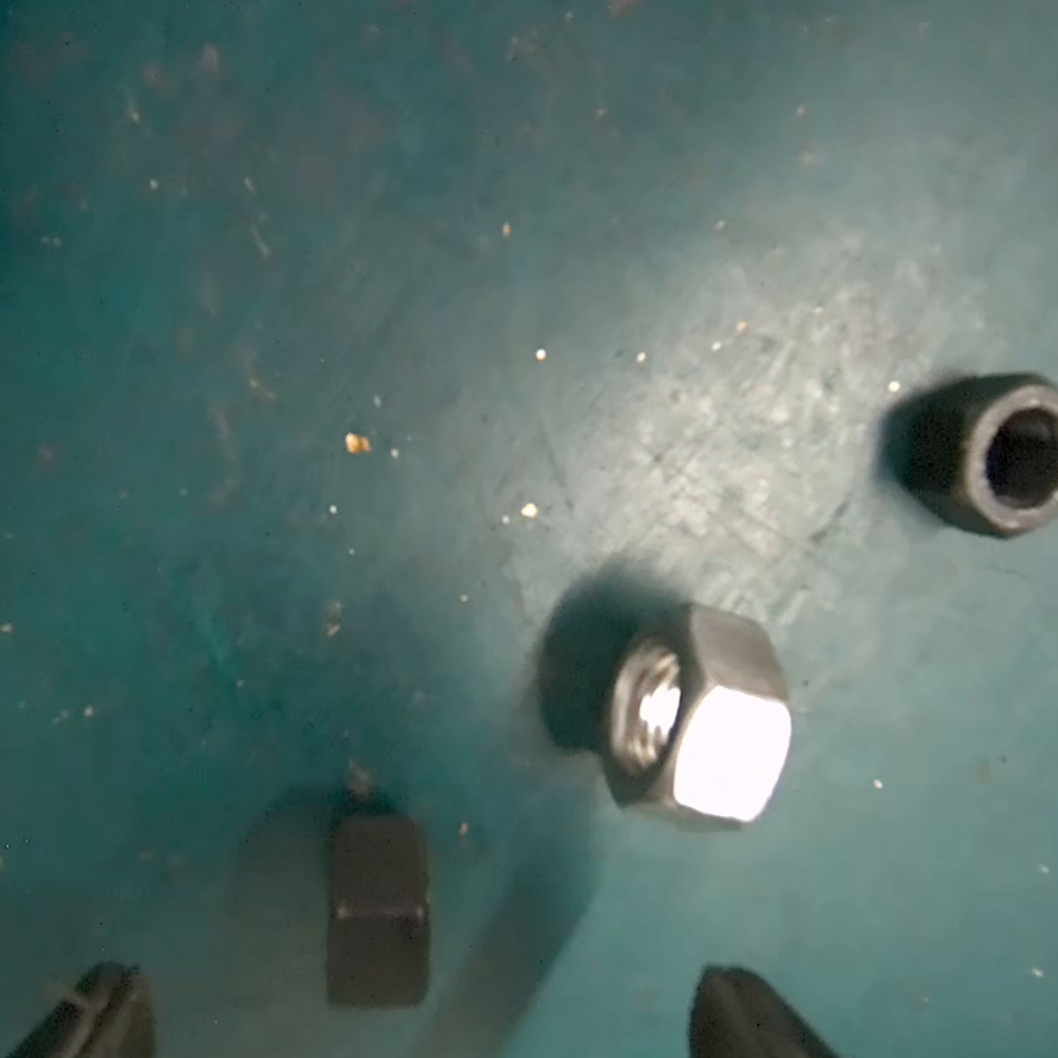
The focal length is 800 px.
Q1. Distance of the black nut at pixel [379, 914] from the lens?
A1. About 9.4 centimetres.

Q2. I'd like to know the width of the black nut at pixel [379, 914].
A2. I'd put it at 1.2 centimetres.

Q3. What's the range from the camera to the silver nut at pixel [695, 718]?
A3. That's 8.9 centimetres.

